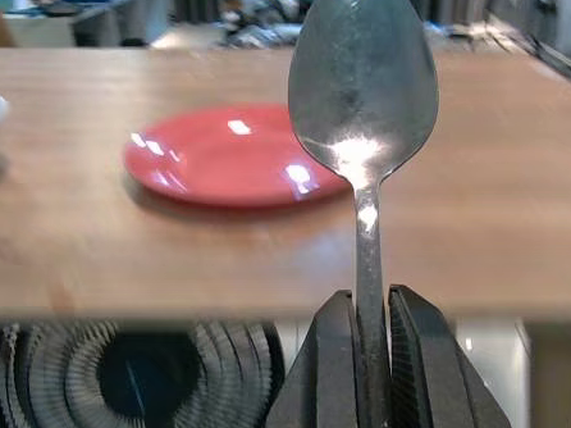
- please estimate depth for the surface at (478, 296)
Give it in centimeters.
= 27
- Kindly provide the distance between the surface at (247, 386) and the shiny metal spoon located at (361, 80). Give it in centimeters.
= 60
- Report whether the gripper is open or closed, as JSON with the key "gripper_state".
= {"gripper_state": "closed"}
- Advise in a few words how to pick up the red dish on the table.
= Grip it gently by the rim.
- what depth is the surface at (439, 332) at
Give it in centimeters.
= 8
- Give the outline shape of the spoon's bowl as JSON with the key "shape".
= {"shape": "oval"}
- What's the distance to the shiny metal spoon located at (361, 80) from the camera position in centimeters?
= 13
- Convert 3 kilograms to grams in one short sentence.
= 3 kilograms is 3,000 grams.
